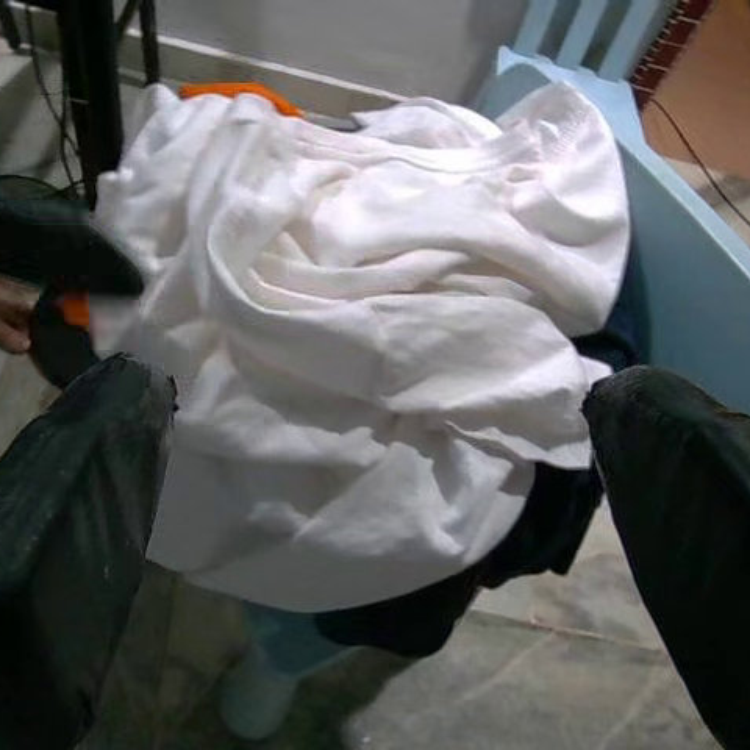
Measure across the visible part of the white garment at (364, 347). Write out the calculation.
Actual size ≈ 21.2 cm
Edge pixels: (124, 349), (573, 347)
Size in pixels = √((573 - 124)² + (349 - 347)²) = 449 px
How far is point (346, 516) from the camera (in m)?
0.271
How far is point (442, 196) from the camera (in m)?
0.329
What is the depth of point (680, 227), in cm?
42.2
